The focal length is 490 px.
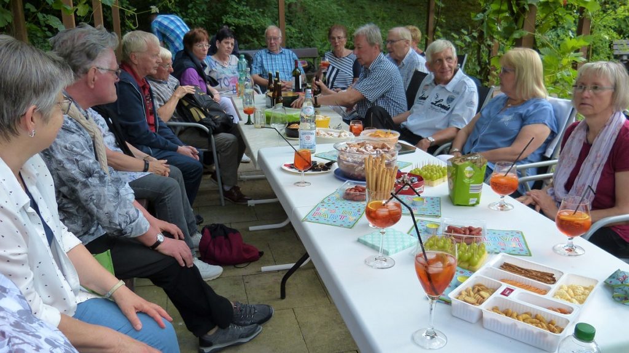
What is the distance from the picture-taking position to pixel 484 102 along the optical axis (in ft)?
11.6

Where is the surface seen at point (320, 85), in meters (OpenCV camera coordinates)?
(0.06, -0.87, 4.63)

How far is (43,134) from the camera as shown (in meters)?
1.34

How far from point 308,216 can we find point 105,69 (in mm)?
1257

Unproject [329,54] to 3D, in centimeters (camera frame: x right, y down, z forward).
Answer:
(19, -150, 600)

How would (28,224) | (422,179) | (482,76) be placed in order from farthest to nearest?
(482,76)
(422,179)
(28,224)

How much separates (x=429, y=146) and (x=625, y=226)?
1.61 metres

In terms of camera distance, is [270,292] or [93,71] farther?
[270,292]

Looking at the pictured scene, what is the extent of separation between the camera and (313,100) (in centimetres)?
409

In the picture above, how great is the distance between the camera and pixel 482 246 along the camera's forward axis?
1337 millimetres

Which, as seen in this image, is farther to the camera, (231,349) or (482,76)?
(482,76)

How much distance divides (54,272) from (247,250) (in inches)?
67.6

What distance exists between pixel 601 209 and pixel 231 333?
1728 mm

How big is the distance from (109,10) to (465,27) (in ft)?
25.0

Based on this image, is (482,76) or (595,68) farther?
(482,76)

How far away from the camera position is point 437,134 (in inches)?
139

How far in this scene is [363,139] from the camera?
8.66 ft

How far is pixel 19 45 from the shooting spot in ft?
4.33

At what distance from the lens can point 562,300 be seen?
1091 millimetres

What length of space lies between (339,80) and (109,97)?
3.53 m

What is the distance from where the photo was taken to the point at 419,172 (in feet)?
6.73

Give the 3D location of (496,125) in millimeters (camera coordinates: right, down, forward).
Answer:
(1087, -305, 2914)

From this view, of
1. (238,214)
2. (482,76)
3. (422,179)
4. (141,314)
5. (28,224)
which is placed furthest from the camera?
(482,76)
